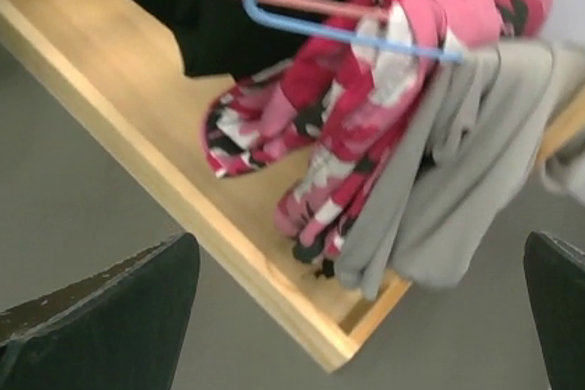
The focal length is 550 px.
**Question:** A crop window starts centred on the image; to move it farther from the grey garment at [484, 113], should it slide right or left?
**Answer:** left

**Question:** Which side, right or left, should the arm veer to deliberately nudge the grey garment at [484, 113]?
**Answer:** right

